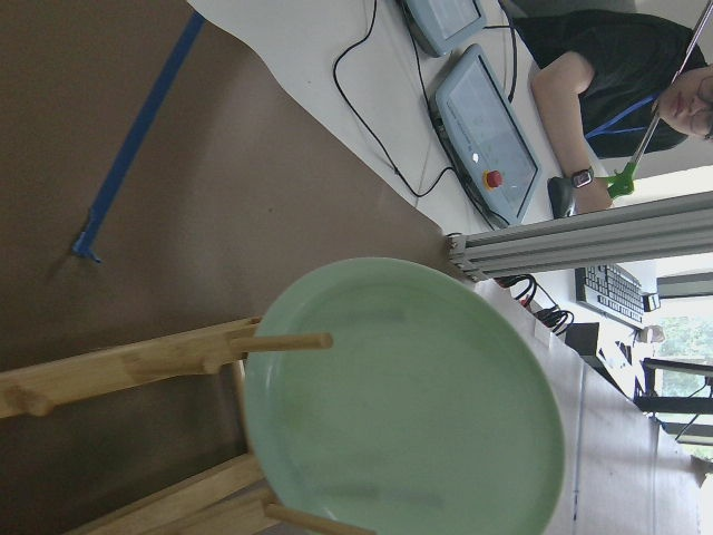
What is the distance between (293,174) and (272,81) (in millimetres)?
94

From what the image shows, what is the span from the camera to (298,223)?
491mm

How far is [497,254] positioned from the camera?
0.643 metres

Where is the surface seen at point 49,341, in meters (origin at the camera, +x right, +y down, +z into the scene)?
(-0.192, 0.044, 0.323)

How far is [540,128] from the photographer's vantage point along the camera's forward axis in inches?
42.82

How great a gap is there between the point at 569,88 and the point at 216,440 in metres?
0.999

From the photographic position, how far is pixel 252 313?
44.5 centimetres

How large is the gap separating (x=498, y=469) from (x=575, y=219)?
1.210 ft

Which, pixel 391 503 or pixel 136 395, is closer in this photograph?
pixel 391 503

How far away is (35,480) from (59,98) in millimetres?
245

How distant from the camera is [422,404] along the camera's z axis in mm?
316

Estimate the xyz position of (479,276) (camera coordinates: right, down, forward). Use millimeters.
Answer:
(165, 9, 696)

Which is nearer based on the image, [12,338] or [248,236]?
[12,338]

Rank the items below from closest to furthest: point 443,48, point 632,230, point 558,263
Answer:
point 632,230, point 558,263, point 443,48

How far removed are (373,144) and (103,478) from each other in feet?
1.605

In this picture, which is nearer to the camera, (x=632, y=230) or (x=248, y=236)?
(x=248, y=236)

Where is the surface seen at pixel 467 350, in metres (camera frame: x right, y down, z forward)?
(0.069, 0.050, 0.326)

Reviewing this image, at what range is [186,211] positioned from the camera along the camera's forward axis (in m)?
0.406

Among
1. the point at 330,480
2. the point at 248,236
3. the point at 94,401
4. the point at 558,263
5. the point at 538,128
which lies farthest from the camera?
the point at 538,128

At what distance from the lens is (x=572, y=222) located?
587 mm

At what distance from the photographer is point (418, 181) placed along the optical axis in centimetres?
74.2

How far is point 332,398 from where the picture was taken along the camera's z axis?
0.305 meters

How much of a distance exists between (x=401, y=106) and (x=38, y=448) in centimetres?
60.4
